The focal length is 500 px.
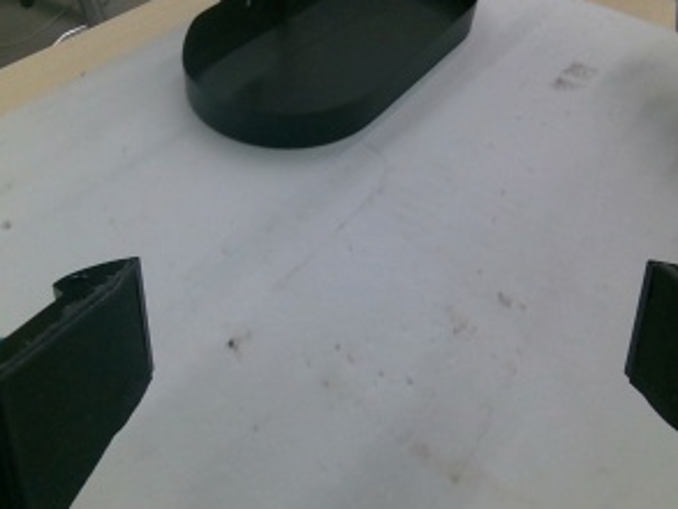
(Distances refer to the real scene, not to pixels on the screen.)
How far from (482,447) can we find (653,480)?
0.08m

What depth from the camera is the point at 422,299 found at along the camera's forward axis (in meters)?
0.27

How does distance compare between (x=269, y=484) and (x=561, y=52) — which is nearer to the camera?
(x=269, y=484)

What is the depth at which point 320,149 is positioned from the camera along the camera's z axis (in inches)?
13.43

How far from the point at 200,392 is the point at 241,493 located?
50 mm

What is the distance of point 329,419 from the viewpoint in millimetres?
230

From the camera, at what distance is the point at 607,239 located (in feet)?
1.01

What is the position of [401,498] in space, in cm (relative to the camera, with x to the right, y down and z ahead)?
(2.6, 10.3, 21.1)

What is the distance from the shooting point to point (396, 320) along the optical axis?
0.26m

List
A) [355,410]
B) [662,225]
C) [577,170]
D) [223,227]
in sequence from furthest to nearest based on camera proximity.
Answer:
[577,170], [662,225], [223,227], [355,410]

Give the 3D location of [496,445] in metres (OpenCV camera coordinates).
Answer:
(0.071, 0.087, 0.227)

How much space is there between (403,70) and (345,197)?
0.11 m

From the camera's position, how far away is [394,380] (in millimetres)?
244

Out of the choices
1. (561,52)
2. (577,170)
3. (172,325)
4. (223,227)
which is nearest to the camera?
(172,325)

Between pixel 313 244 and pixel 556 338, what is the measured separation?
0.14m

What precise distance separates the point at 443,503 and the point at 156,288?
6.89 inches

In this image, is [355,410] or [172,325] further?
[172,325]

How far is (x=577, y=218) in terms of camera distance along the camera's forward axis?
0.32 meters

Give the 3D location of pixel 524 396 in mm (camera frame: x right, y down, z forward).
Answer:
(89, 69, 242)

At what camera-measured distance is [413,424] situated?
231 mm

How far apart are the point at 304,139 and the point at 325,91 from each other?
2.71 inches

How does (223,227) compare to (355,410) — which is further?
(223,227)

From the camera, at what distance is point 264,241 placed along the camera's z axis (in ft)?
0.95
